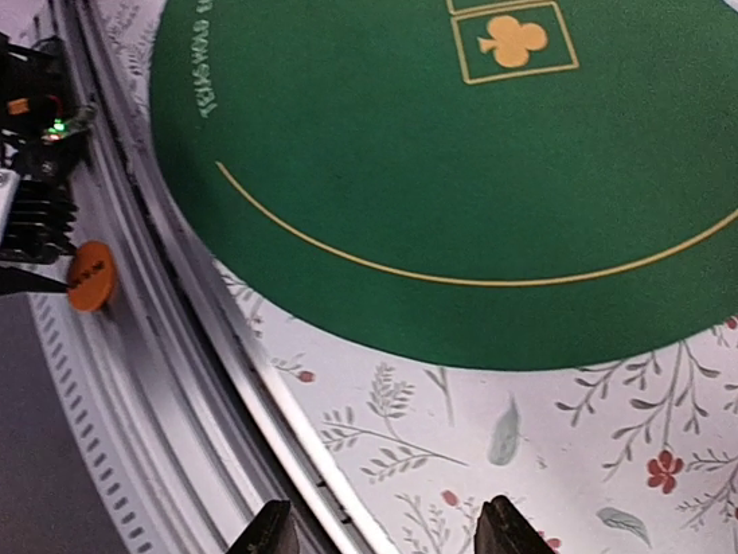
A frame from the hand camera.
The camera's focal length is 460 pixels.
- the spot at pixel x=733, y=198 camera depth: 15.5 cm.
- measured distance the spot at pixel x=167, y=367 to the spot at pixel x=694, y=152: 29.5 cm.
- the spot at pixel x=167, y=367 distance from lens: 24.6 cm.
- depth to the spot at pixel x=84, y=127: 29.7 cm.
